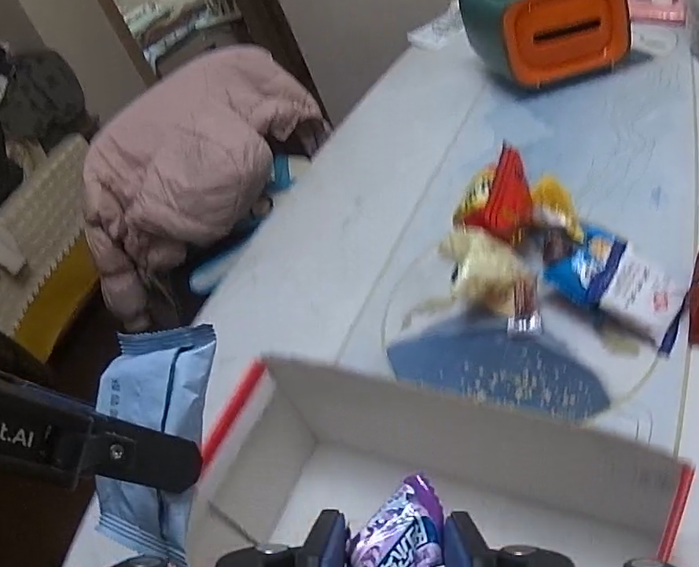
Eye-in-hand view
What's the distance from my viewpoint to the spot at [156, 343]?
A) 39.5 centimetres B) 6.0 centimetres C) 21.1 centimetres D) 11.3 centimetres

C

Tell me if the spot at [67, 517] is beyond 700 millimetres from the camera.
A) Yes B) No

A

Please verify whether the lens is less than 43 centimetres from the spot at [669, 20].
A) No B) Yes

A

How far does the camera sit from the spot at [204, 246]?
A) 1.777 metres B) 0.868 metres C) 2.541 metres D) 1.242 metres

D

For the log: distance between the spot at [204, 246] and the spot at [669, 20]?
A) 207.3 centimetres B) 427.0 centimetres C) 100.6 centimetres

C

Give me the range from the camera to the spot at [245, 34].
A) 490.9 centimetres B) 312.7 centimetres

B

